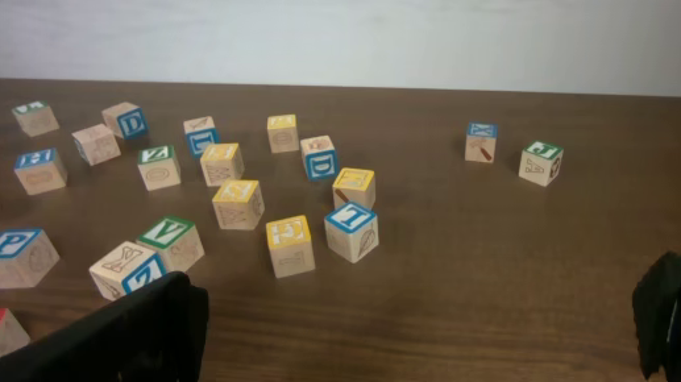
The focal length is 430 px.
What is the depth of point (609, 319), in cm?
28.9
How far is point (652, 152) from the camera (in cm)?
48.6
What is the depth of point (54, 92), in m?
0.633
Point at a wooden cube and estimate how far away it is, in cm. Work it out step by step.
Position in the image: (20, 254)
Endpoints: (21, 229), (21, 287)
Size in pixels = 287 − 229 = 58 px
True size ≈ 4.2 cm
Distance = focal length × true size / size in pixels = 430 × 4.2 / 58 = 31.1 cm
